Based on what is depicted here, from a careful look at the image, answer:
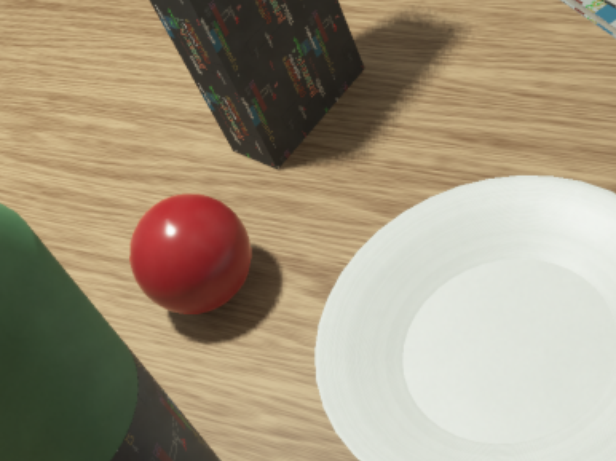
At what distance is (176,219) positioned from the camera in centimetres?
60.9

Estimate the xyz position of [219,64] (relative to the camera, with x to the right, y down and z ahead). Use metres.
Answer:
(-0.049, -0.092, 0.638)

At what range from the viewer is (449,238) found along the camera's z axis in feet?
2.009

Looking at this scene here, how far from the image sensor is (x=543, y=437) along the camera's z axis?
1.746 feet

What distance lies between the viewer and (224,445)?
1.943 ft

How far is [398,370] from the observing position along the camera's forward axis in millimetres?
580

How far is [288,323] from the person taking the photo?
62.8 cm

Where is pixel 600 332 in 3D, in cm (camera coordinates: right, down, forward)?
(14.3, 5.0, 55.7)

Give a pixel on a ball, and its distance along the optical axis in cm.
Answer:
(190, 254), 60.3 cm

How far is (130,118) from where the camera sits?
0.778 metres

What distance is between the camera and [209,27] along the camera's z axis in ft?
2.029
